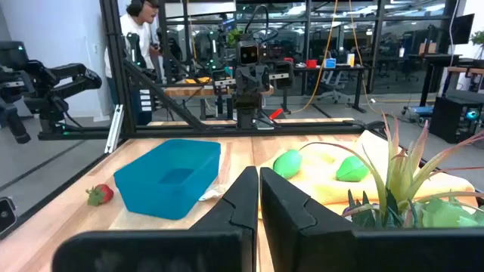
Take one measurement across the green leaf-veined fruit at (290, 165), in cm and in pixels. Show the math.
True size ≈ 4.8 cm
Edge pixels: (280, 155), (297, 172)
Size in pixels = sqrt((297 - 280)^2 + (172 - 155)^2) = 24 px
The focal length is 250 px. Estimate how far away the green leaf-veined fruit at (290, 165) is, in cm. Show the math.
Distance from the camera = focal length * true size / size in pixels = 250 * 4.8 / 24 = 50.0 cm
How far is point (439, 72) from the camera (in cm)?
366.6
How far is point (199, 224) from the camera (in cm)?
6.0
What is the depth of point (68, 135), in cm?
75.6
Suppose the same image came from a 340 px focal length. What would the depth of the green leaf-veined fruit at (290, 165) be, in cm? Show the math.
Distance from the camera = focal length * true size / size in pixels = 340 * 4.8 / 24 = 68.0 cm
